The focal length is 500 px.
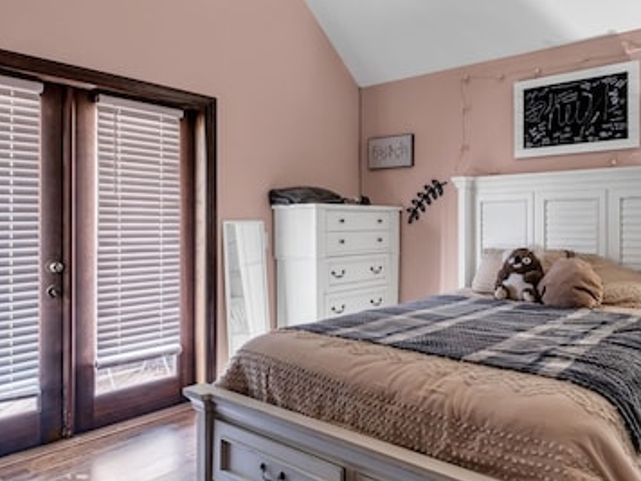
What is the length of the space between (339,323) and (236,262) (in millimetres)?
1527

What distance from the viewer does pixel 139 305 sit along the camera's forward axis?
10.9 feet

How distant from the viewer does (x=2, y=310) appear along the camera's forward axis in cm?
285

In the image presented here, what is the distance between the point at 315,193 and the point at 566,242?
1.75 meters

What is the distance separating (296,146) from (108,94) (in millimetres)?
1290

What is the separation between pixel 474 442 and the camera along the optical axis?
128cm

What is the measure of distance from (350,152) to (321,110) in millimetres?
447

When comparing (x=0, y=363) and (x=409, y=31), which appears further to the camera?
(x=409, y=31)

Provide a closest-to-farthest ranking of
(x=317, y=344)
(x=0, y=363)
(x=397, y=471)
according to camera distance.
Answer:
1. (x=397, y=471)
2. (x=317, y=344)
3. (x=0, y=363)

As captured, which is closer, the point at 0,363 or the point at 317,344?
the point at 317,344

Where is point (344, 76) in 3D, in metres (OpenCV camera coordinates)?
(0.23, -1.40, 4.28)

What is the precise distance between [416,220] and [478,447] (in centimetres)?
281

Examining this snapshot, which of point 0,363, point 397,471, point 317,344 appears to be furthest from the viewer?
point 0,363

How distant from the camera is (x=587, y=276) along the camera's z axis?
7.84ft

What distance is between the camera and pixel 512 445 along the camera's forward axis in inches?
47.4

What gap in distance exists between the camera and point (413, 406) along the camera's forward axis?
1434 millimetres

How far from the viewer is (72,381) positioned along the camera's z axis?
3.08 m

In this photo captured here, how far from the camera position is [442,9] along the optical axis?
3.36 metres

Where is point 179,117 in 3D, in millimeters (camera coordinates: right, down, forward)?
(-860, -788, 3411)

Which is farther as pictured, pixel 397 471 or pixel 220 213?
pixel 220 213

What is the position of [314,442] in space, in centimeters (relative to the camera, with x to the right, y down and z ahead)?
(0, 64, 167)

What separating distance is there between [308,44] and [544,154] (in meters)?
2.03

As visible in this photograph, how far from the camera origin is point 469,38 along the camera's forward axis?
11.2 ft
